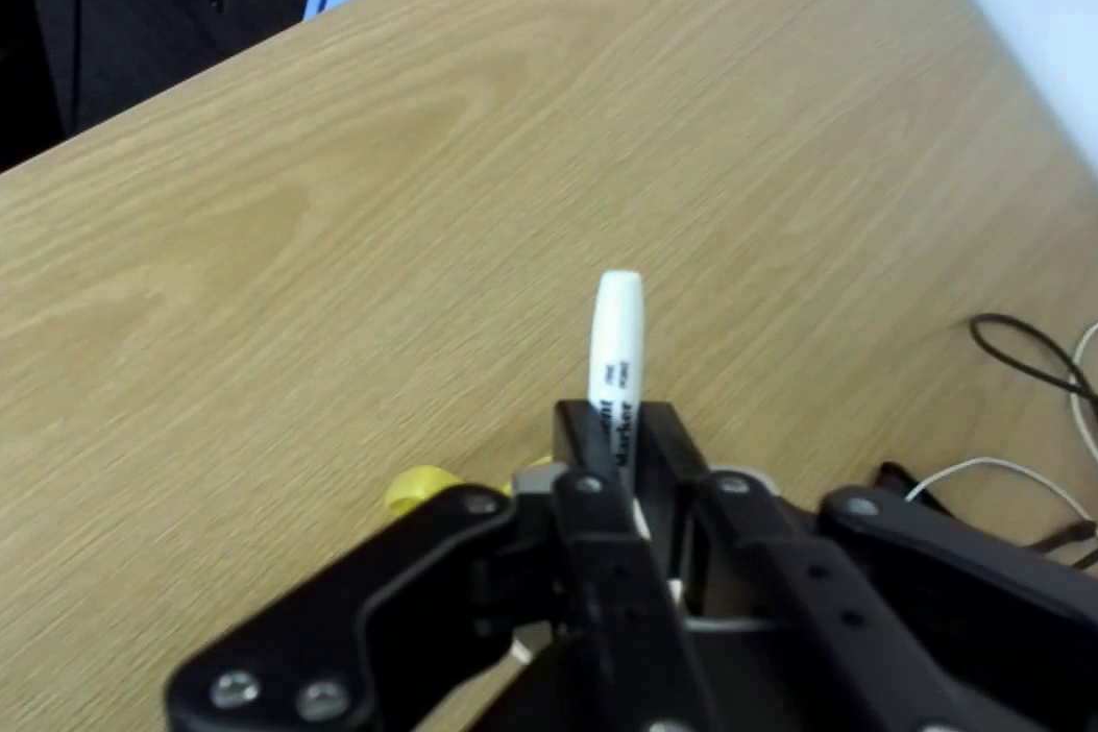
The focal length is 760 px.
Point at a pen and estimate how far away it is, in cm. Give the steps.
Pixel: (618, 335)
Endpoints: (589, 367), (643, 369)
Size in pixels = √((643 - 589)² + (369 - 367)²) = 54 px
Physical size ≈ 1.1 cm
Depth = focal length · physical size / size in pixels = 760 · 1.1 / 54 = 15.5 cm
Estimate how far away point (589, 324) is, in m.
0.488
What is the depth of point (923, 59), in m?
0.691
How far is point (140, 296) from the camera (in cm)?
38.8
